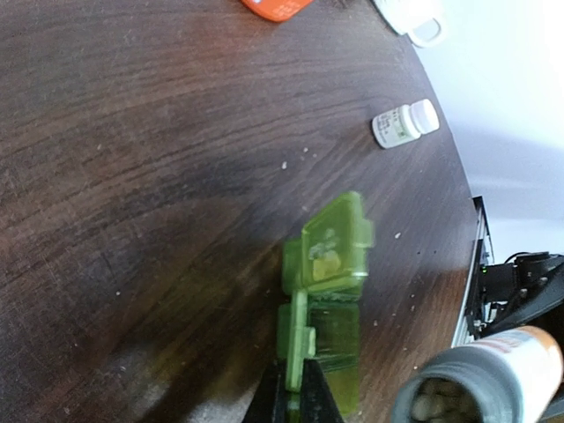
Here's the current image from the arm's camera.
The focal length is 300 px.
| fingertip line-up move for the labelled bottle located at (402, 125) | Right: 8.5 cm / up: 6.7 cm. |
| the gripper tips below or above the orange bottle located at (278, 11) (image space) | Below. |
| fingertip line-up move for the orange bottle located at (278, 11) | Left: 1.0 cm / up: 14.3 cm. |
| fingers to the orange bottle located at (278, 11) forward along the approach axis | 13.3 cm. |
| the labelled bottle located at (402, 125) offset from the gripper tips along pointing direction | 16.2 cm. |
